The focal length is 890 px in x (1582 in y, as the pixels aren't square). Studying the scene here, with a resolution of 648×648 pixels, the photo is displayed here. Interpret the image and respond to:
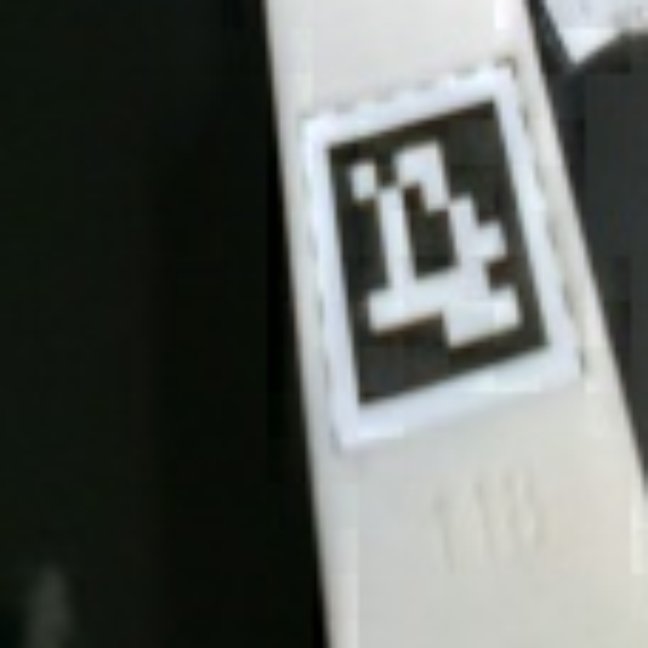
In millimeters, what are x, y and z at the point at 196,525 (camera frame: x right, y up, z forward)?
(-16, -15, 118)

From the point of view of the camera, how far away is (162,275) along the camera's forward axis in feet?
0.43

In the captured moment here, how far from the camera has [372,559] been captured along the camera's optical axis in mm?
81

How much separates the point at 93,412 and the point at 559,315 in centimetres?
6.6

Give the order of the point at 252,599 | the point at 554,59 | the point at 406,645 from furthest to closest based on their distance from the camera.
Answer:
the point at 554,59 → the point at 252,599 → the point at 406,645

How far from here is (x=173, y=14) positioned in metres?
0.15

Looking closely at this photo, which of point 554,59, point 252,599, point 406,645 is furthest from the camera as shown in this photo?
point 554,59

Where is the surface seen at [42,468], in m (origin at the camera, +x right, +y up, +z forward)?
(-0.037, -0.011, 0.123)

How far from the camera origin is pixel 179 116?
14.1 centimetres

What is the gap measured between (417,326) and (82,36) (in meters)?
0.08

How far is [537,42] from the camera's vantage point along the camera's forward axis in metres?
0.14

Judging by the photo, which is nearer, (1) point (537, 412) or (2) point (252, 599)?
(1) point (537, 412)

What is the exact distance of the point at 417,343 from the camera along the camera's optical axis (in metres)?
0.09

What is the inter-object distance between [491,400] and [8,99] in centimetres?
9.2

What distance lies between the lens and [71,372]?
12.7cm

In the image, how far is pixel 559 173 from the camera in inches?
3.70

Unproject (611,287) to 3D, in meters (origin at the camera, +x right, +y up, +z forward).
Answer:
(0.040, 0.003, 0.125)

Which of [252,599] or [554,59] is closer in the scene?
[252,599]

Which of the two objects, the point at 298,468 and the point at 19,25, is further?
the point at 19,25

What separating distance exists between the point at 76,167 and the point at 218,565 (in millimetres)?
46

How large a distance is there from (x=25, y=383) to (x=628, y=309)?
84mm

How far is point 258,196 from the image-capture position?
0.441 ft

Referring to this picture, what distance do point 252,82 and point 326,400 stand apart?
62 mm
